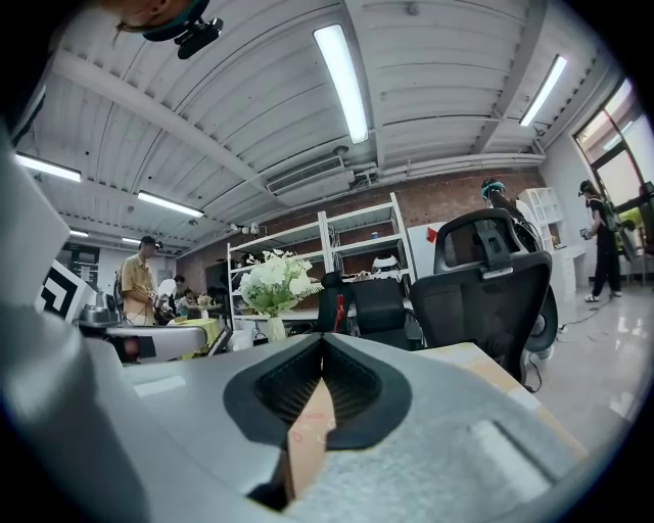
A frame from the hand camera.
Question: Does the point at (395, 267) or the point at (314, 169) sit farther from the camera? Reply in plain English.
Answer: The point at (314, 169) is farther.

Question: Identify whichever of the point at (276, 205) and the point at (263, 158) lies farther from the camera. Reply in plain English.
Answer: The point at (276, 205) lies farther out.

Question: Answer this for the image: the point at (413, 295) closer to the camera than the point at (408, 152)? Write 1 for yes and 0 for no.
Answer: 1

Question: distance the point at (314, 169) and the point at (413, 295)
Round it. Reply in plain English.
Answer: I'd say 7 feet.

